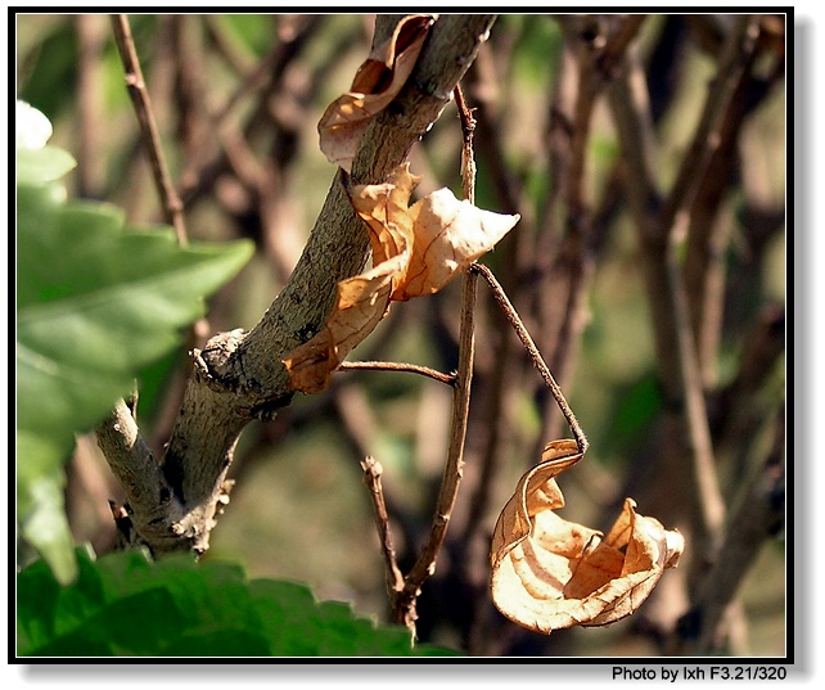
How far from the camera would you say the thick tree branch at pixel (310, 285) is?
27.2 centimeters
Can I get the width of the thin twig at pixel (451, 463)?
0.3 centimeters
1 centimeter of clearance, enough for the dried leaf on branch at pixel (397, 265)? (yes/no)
no
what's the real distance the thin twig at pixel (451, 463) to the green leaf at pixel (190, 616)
5.8 centimeters
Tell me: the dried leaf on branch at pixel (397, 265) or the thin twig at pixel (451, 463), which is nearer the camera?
the dried leaf on branch
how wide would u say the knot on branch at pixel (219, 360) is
1.1 centimeters
